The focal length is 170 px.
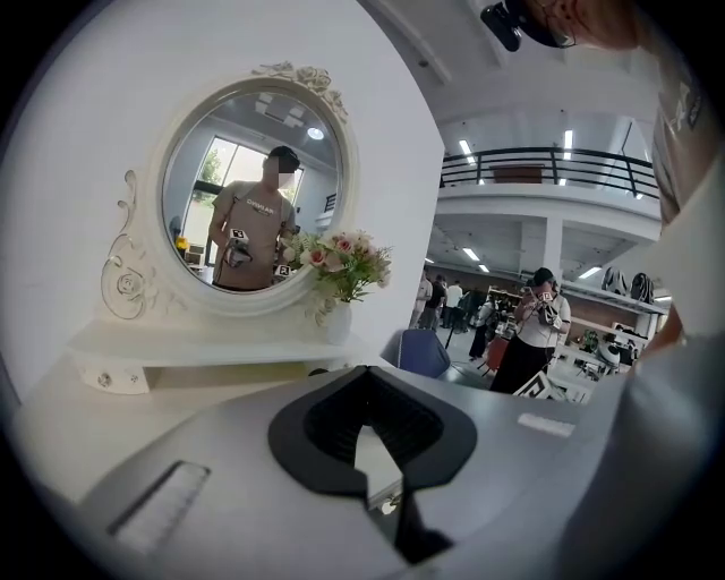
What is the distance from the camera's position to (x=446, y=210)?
2.611 metres

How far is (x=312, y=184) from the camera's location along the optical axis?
1.388ft

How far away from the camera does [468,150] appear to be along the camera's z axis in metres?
3.508

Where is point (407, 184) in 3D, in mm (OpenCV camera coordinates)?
(192, -454, 677)

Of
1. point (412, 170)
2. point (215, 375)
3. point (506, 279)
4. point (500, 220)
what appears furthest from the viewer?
point (506, 279)

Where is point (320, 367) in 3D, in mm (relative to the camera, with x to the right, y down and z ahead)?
(-112, 208, 410)

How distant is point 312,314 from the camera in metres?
0.481

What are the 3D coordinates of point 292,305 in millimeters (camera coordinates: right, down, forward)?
(-191, 50, 440)

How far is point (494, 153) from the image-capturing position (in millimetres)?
2045

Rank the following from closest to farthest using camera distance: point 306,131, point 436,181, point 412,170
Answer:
1. point 306,131
2. point 412,170
3. point 436,181

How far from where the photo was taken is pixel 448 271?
4822mm

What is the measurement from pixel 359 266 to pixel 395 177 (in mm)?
461

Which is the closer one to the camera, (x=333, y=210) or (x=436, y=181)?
(x=333, y=210)

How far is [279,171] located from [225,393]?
534mm

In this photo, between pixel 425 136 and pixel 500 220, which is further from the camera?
pixel 500 220

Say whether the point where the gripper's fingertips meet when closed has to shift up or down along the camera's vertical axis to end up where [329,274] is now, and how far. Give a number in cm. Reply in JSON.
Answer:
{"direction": "up", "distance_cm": 8.1}

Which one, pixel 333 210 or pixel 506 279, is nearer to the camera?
pixel 333 210

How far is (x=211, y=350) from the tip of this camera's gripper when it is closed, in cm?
36.9

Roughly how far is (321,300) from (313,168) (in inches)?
14.89

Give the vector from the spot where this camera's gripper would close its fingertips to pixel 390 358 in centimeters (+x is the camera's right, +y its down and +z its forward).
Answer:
(14.6, 36.3, 83.2)

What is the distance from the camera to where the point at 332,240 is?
362mm

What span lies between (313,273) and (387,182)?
17.72 inches

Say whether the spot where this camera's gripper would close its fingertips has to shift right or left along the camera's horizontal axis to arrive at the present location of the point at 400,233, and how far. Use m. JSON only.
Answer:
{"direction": "right", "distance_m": 0.153}

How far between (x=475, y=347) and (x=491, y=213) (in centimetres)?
247.3

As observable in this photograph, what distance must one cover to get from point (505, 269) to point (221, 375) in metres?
6.000

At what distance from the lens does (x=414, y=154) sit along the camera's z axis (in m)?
0.666

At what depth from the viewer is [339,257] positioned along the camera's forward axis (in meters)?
0.363
